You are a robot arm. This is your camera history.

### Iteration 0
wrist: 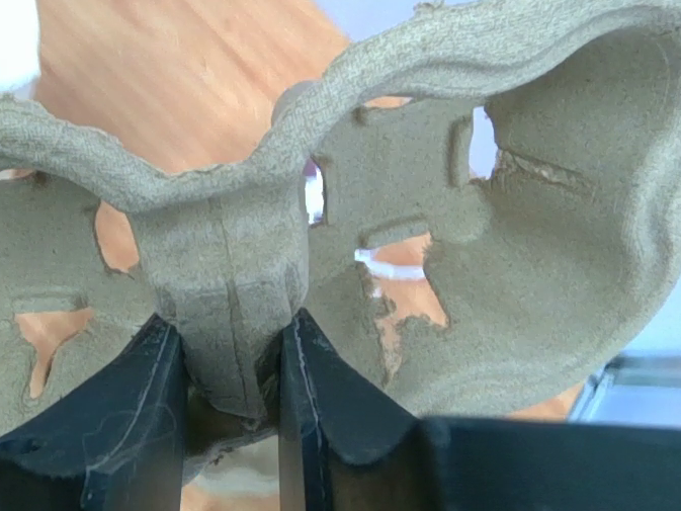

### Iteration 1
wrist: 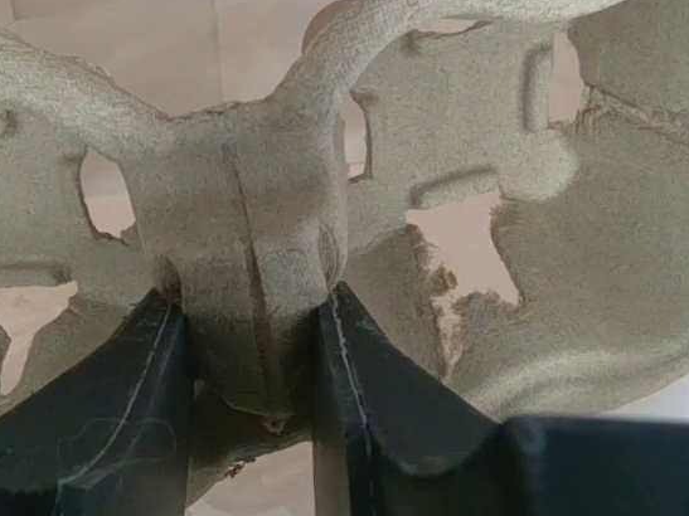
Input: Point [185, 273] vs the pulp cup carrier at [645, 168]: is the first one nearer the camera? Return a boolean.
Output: true
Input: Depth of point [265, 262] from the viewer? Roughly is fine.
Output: Around 114 millimeters.
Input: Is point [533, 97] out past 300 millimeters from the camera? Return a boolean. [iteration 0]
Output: false
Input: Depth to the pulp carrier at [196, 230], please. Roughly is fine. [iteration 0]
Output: Approximately 110 millimeters.
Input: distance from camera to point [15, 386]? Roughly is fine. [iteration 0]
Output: I'd estimate 151 millimeters.
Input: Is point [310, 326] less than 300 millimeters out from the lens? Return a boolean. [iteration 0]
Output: true
